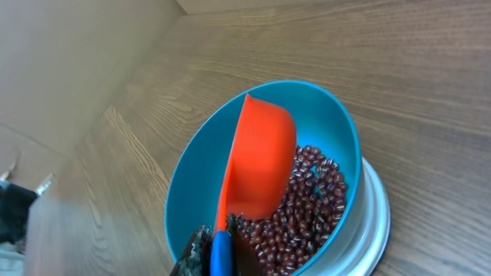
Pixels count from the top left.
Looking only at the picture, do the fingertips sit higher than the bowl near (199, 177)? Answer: no
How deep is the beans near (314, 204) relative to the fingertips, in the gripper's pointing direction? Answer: 10.5cm
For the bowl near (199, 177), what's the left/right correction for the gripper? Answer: 2.7cm to the left
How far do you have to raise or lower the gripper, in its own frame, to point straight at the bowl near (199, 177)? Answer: 7.0cm down
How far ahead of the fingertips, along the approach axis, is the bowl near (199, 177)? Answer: 16.1cm
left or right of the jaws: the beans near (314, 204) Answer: right
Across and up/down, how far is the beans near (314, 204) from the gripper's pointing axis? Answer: 7.1cm to the right, 6.1cm down
